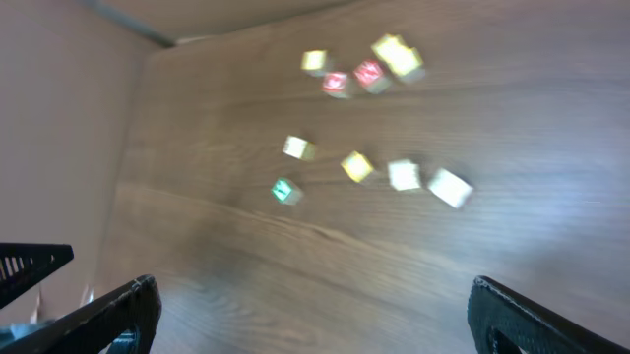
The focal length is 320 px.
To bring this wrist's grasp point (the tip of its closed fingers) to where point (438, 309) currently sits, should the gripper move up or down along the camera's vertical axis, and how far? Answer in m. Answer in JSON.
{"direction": "down", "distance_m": 0.124}

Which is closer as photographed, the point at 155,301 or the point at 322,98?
the point at 155,301

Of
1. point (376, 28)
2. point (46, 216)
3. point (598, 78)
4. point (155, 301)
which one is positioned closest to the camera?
point (155, 301)

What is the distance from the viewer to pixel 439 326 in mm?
373

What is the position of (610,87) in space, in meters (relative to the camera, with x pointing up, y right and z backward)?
(0.090, 0.302, -0.320)

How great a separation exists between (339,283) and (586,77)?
0.380 meters

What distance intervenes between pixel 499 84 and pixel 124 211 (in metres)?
0.880

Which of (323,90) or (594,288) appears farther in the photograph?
(323,90)

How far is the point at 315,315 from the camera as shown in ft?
1.539

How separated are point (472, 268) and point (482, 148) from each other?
0.462 feet

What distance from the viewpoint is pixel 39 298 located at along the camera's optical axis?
0.794 m

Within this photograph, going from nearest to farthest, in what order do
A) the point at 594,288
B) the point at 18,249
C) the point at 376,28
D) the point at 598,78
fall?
the point at 18,249, the point at 594,288, the point at 598,78, the point at 376,28

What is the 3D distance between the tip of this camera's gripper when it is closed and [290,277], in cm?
42.9

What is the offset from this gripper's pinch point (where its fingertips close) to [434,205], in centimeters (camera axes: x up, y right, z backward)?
(-0.2, 15.3, -30.4)

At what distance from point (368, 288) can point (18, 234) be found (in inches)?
32.74

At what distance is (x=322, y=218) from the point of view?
19.27 inches

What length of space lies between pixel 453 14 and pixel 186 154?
0.584 m

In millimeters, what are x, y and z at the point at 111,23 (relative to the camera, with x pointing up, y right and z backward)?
(406, -532, -839)

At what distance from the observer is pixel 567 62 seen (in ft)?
1.130

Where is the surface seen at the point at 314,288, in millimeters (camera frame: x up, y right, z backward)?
(-169, 4, -476)

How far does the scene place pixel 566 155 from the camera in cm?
33.1

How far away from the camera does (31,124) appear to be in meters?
0.740

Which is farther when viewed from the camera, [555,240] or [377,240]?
[377,240]

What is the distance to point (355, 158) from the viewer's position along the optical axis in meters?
0.437

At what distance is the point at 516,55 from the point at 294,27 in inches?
14.82

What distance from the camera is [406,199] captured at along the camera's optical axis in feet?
1.379

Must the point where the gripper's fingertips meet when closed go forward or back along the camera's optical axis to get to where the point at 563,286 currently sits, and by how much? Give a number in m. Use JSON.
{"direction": "forward", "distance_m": 0.221}
